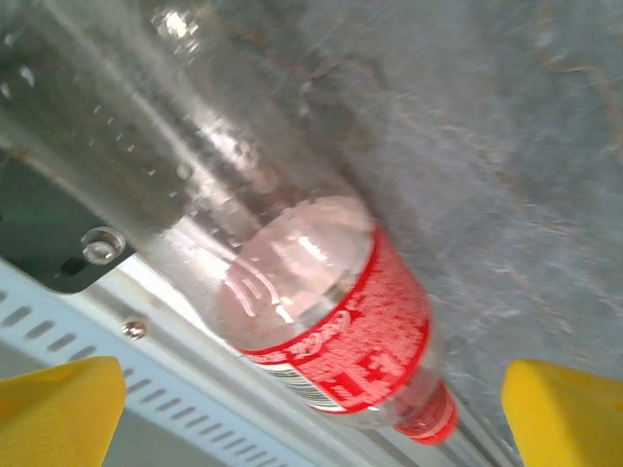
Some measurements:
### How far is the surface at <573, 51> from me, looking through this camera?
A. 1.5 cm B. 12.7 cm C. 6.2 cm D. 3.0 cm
B.

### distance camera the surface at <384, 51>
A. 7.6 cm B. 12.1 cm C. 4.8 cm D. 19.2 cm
B.

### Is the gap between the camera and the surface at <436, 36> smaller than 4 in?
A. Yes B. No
B.

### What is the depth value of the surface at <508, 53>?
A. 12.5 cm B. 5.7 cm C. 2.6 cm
A.

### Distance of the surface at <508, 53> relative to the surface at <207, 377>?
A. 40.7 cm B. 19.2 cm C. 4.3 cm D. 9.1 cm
B.

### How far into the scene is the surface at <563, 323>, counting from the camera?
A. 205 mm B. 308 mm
A.

